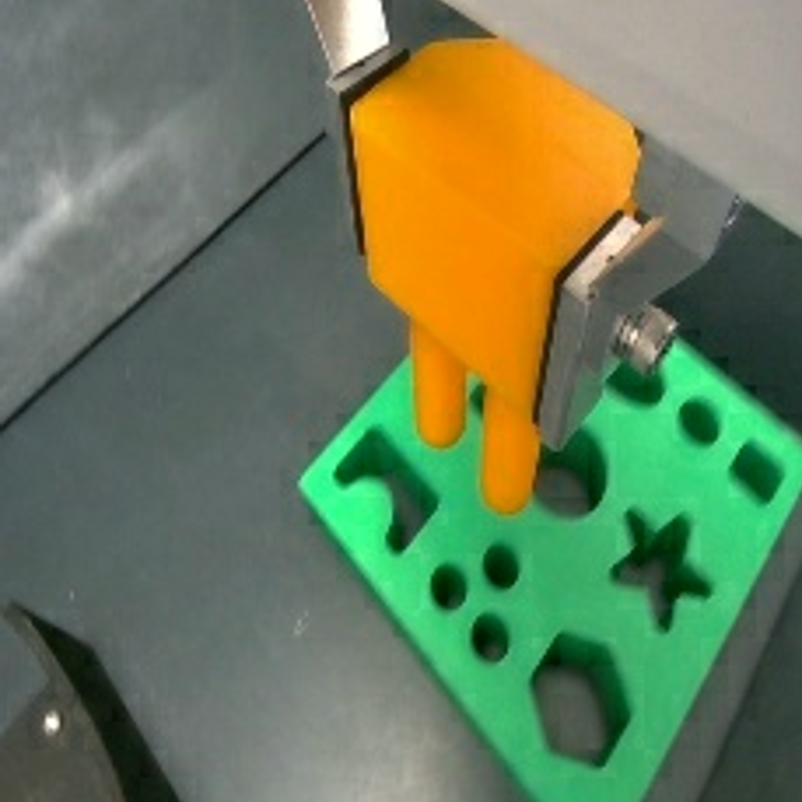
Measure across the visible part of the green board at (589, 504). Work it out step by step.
Physical size ≈ 23.2 cm
Edges: (445, 680), (705, 364)
Size in the image = √((705 - 445)² + (680 - 364)²) = 409 px
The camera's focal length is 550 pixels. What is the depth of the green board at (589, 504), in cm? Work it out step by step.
Depth = focal length · physical size / size in the image = 550 · 23.2 / 409 = 31.2 cm
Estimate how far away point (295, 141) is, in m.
0.535
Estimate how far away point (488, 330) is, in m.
0.133
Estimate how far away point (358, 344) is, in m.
0.446
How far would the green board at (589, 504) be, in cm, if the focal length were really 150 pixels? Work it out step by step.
Depth = focal length · physical size / size in the image = 150 · 23.2 / 409 = 8.5 cm
